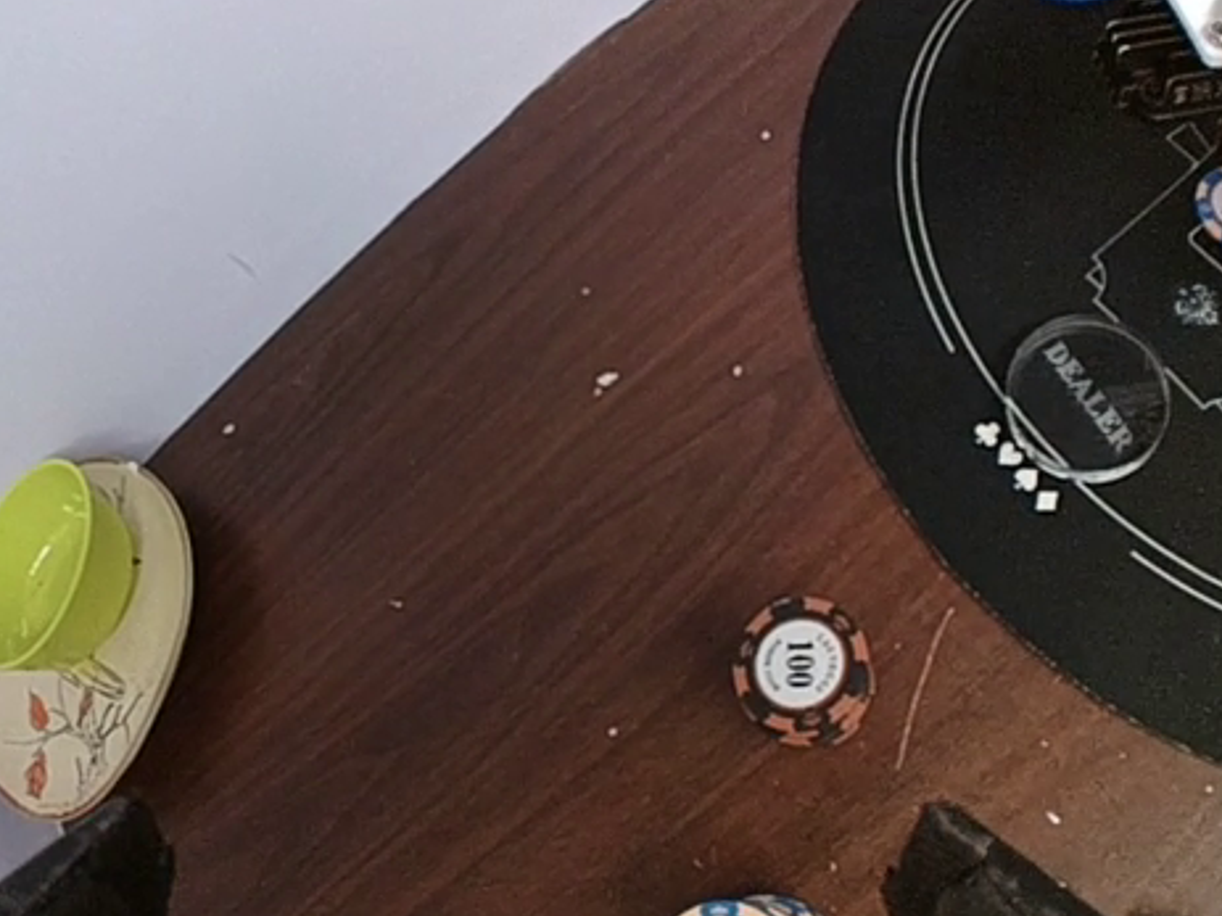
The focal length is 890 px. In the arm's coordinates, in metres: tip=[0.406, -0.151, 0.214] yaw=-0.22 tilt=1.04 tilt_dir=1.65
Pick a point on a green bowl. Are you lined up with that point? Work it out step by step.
Green bowl: at (48, 566)
Where the gripper would land if lowered vertically: (809, 871)
Offset right in the image ≈ -0.375 m
Offset up in the image ≈ 0.148 m
Image right, in the arm's axes = (cos(yaw), sin(yaw)) = (cos(-0.22), sin(-0.22)) = (0.976, -0.218)
Image up, in the arm's axes = (-sin(yaw), cos(yaw)) = (0.218, 0.976)
Move = offset right · image right + offset up · image up = -0.375 · (0.976, -0.218) + 0.148 · (0.218, 0.976) = (-0.334, 0.226) m
Goal = tip + move = (0.406, -0.151) + (-0.334, 0.226) = (0.072, 0.075) m
Length of the move = √((-0.334)² + 0.226²) = 0.403 m
Lined up (within 0.02 m)? 0.403 ≥ 0.02, so no
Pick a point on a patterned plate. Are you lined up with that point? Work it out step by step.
Patterned plate: at (141, 658)
Where the gripper would land if lowered vertically: (809, 871)
Offset right in the image ≈ -0.304 m
Offset up in the image ≈ 0.098 m
Image right, in the arm's axes = (cos(yaw), sin(yaw)) = (cos(-0.22), sin(-0.22)) = (0.976, -0.218)
Image up, in the arm's axes = (-sin(yaw), cos(yaw)) = (0.218, 0.976)
Move = offset right · image right + offset up · image up = -0.304 · (0.976, -0.218) + 0.098 · (0.218, 0.976) = (-0.275, 0.162) m
Goal = tip + move = (0.406, -0.151) + (-0.275, 0.162) = (0.131, 0.011) m
Length of the move = √((-0.275)² + 0.162²) = 0.319 m
Lined up (within 0.02 m)? 0.319 ≥ 0.02, so no
